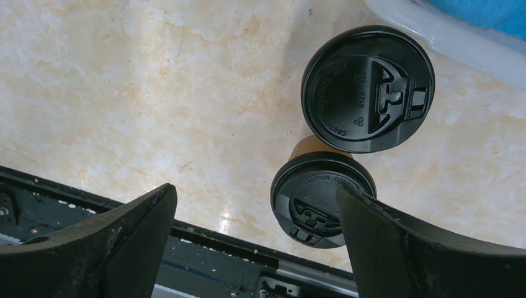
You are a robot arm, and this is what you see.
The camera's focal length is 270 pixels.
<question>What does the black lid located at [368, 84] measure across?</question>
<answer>8.4 cm</answer>
